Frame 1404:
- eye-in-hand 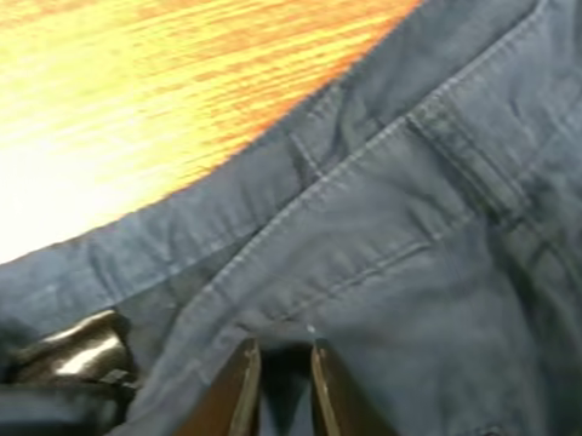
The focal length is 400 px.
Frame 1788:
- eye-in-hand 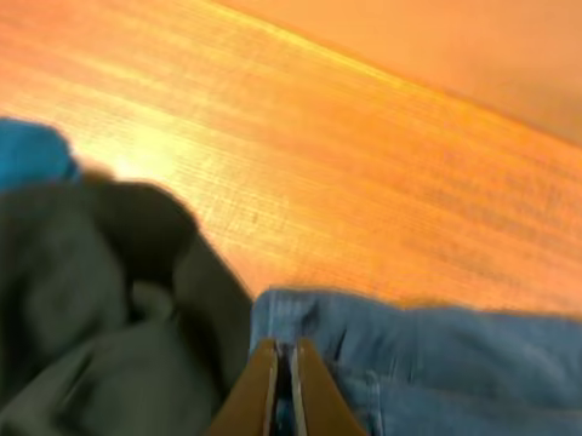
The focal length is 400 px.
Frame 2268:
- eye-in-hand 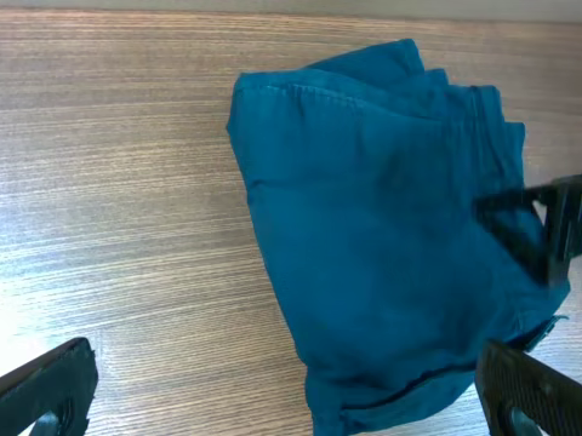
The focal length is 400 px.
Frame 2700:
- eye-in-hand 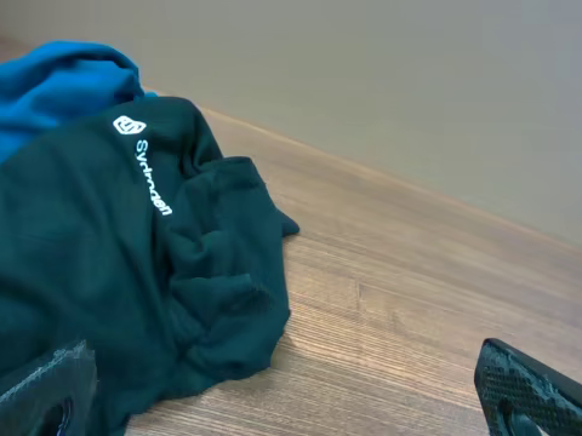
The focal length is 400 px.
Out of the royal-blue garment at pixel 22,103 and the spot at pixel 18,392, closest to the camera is the spot at pixel 18,392.
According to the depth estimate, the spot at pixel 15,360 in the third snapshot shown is 27 centimeters from the camera.
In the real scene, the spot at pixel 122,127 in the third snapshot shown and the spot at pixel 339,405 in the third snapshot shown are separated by 28 centimeters, point to point.
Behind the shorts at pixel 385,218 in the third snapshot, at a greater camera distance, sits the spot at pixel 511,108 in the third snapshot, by 10 centimeters.
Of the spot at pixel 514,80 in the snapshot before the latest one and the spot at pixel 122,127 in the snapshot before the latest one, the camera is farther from the spot at pixel 514,80 in the snapshot before the latest one.
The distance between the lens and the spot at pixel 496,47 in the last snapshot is 50 centimeters.
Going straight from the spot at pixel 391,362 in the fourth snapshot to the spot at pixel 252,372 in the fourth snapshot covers 12 centimeters.
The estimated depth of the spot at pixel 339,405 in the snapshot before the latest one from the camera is 28 centimeters.
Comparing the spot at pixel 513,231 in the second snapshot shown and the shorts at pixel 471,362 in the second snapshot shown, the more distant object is the spot at pixel 513,231 in the second snapshot shown.
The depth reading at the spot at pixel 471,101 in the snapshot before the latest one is 36 centimeters.
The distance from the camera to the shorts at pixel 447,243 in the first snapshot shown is 14 centimeters.
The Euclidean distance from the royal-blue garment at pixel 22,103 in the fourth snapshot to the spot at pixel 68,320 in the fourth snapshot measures 20 centimeters.
